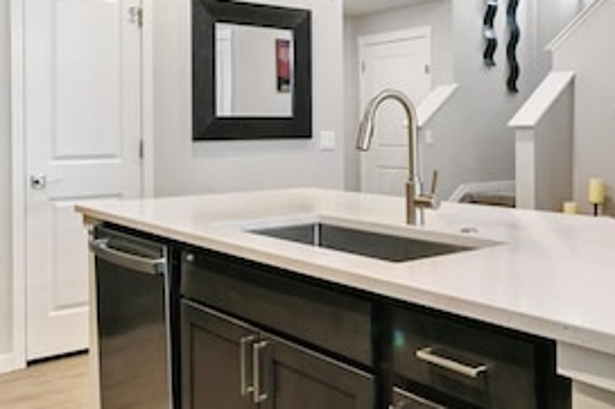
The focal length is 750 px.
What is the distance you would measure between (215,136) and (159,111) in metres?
0.38

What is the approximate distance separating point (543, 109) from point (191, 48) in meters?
2.51

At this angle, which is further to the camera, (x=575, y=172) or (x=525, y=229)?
(x=575, y=172)

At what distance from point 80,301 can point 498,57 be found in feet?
15.0

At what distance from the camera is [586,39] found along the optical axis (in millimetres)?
5317

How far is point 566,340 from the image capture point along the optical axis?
1103 millimetres

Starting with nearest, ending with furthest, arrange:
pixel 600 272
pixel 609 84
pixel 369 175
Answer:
pixel 600 272, pixel 609 84, pixel 369 175

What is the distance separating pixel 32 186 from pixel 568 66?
380 cm

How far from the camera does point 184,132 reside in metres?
4.43

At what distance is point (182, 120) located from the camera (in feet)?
14.5

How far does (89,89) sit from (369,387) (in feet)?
9.75

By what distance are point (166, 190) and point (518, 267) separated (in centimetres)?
316

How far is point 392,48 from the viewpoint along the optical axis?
280 inches

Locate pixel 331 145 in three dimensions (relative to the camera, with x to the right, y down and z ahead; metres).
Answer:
(0.17, -0.41, 5.08)

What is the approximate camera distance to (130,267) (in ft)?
8.22

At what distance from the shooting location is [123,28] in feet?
13.6

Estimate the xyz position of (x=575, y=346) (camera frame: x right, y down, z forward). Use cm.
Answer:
(40, 21, 111)

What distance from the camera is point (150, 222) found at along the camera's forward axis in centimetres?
236

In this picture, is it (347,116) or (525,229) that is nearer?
(525,229)

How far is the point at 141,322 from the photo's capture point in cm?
248

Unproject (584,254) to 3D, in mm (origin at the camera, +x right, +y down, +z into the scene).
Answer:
(625, 111, 1658)

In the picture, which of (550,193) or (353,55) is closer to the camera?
(550,193)

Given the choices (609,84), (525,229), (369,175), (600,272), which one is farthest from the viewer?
(369,175)
